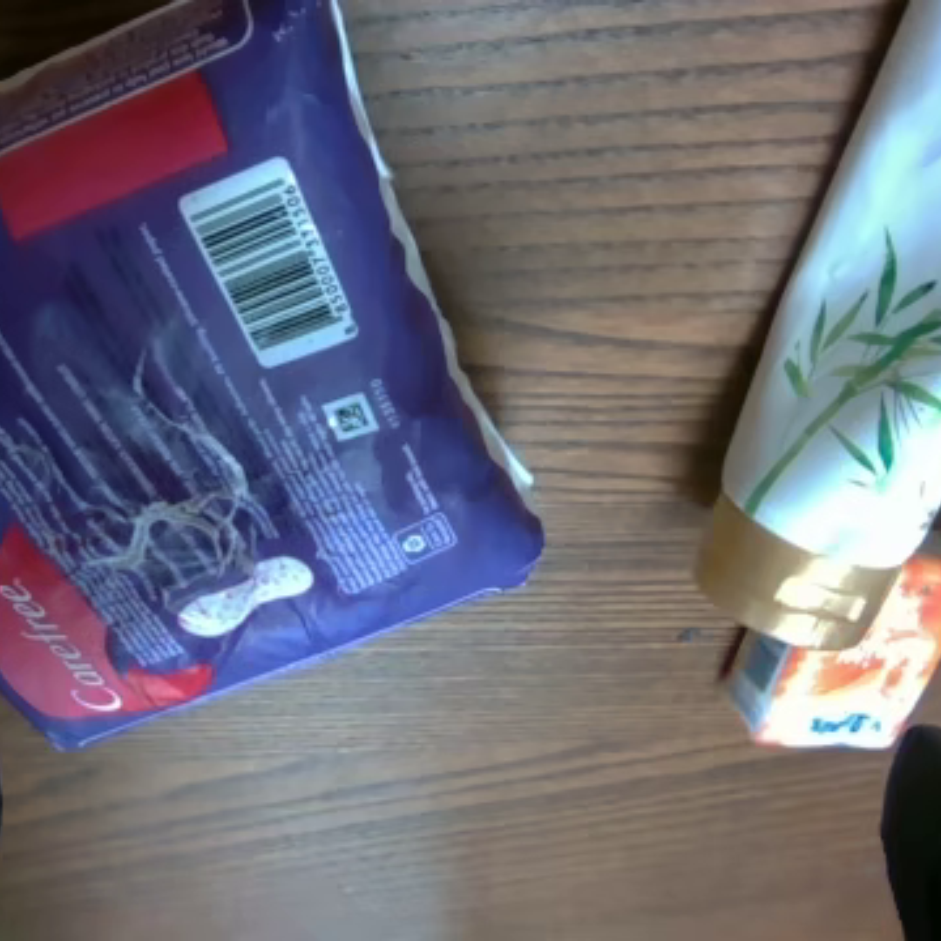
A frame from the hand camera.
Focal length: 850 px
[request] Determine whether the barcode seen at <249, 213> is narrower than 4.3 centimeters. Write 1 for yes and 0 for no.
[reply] 1
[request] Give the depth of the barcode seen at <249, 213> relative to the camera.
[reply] 13.6 centimeters
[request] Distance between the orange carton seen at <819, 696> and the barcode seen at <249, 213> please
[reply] 22.7 centimeters
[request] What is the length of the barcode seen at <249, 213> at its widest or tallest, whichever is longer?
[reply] 3.2 centimeters
